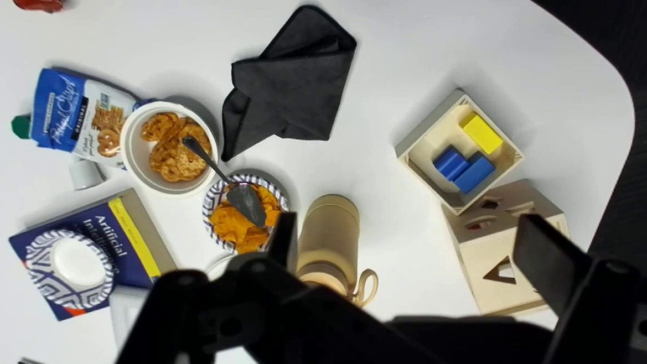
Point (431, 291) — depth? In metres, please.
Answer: 0.738 metres
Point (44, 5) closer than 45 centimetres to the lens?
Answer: no
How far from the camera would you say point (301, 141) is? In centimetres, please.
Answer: 66.8 centimetres
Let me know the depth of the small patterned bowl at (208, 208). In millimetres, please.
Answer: 679 millimetres
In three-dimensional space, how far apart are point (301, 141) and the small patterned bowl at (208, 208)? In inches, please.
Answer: 7.5 inches
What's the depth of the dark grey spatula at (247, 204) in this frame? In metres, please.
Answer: 0.676 metres
